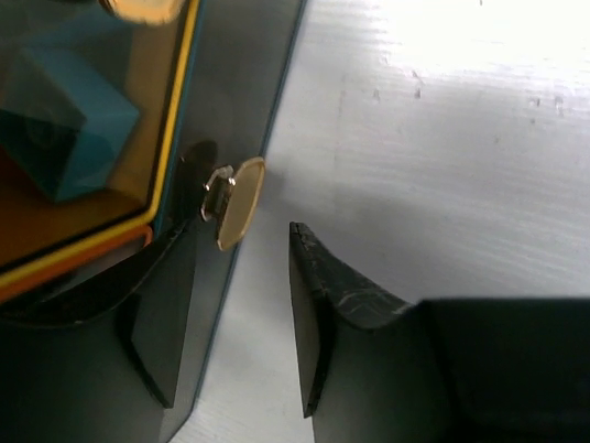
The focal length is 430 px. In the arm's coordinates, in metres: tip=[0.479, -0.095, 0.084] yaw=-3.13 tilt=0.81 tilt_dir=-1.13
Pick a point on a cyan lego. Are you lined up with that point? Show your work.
Cyan lego: pixel (64, 123)
Where the gripper would land if it went straight down: (301, 196)
Gap right in the image ≈ -0.031 m
Gap up in the image ≈ 0.037 m
Image right, in the arm's axes = (cos(yaw), sin(yaw)) = (cos(-3.13), sin(-3.13)) = (-1.000, -0.012)
Image up, in the arm's axes = (-sin(yaw), cos(yaw)) = (0.012, -1.000)
Move = gap right · image right + gap up · image up = -0.031 · (-1.000, -0.012) + 0.037 · (0.012, -1.000) = (0.031, -0.037) m
New position = tip + move = (0.479, -0.095) + (0.031, -0.037) = (0.510, -0.132) m
Distance to move = √(0.031² + (-0.037)²) = 0.048 m
Lined up (within 0.02 m)? 0.048 ≥ 0.02, so no
